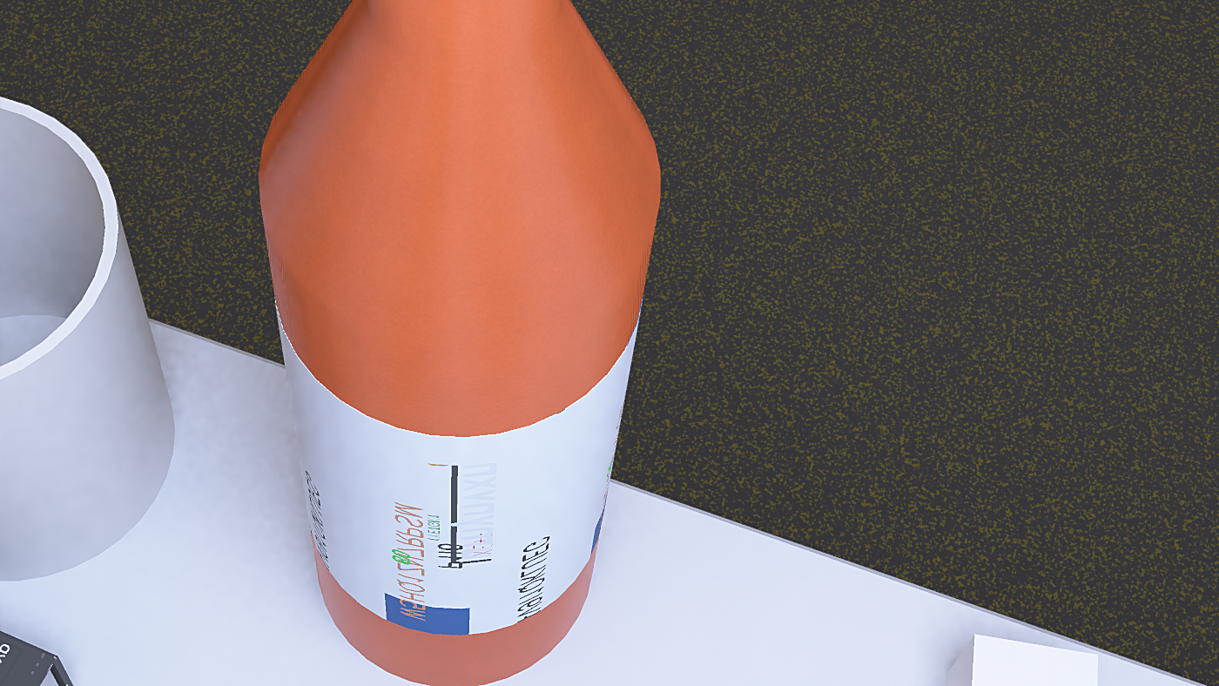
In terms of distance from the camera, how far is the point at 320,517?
44.1 centimetres

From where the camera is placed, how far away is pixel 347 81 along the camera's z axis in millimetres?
315

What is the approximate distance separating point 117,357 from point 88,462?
0.033 metres

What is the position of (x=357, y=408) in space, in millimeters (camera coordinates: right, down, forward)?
(-50, 13, 368)

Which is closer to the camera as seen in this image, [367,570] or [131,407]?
[367,570]

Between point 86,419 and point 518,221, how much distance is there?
17.6 centimetres

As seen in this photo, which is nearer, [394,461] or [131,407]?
[394,461]

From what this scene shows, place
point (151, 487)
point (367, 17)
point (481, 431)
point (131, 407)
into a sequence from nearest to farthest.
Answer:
1. point (367, 17)
2. point (481, 431)
3. point (131, 407)
4. point (151, 487)

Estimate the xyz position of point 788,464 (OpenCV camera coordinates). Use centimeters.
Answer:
(13.3, 9.1, 139.6)

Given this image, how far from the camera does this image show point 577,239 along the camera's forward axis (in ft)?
1.090

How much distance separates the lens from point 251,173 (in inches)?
58.48

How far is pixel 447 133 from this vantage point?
30.9cm

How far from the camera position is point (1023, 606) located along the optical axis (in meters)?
1.354

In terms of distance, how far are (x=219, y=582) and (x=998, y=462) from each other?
3.238 feet

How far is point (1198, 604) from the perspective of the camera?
53.77 inches

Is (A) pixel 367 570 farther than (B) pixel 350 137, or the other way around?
(A) pixel 367 570

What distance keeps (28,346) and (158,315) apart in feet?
2.954

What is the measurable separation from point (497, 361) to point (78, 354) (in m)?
0.135

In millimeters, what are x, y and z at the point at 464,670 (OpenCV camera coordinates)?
(-38, 85, 487)

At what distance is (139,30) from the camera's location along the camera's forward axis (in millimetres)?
1546

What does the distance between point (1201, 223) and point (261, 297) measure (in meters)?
0.760

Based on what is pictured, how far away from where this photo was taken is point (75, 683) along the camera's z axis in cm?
49.1

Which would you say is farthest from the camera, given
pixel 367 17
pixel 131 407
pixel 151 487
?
pixel 151 487
